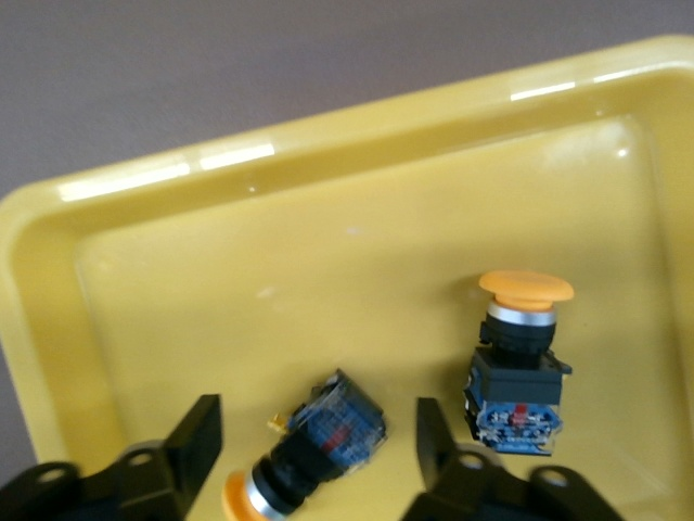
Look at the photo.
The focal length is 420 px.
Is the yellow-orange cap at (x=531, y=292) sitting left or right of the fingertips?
right
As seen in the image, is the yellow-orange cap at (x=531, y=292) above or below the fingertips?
above
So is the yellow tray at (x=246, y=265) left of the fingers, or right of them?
left
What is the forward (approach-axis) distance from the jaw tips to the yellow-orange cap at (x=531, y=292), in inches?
roughly 0.6 inches
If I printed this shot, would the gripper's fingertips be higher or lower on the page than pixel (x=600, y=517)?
higher
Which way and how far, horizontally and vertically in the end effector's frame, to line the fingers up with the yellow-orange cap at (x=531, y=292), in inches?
right 3.4 inches; up 1.8 inches
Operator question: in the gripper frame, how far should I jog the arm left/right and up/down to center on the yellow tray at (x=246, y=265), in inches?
left 1.6 inches; up 2.1 inches
